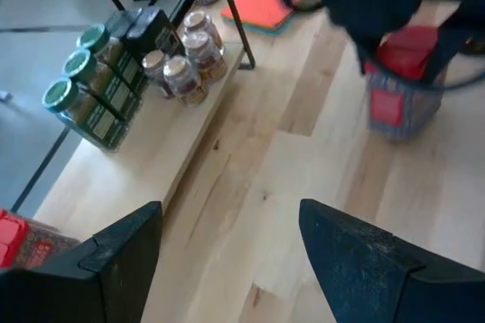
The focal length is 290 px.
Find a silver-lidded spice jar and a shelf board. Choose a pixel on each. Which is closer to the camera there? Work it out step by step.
Silver-lidded spice jar: at (183, 79), depth ≈ 35.0 cm
Shelf board: at (107, 183), depth ≈ 39.1 cm
Depths: 35.0 < 39.1
Closer to the camera: silver-lidded spice jar
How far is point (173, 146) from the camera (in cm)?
37.3
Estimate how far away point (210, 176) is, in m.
0.383
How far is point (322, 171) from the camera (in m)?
0.325
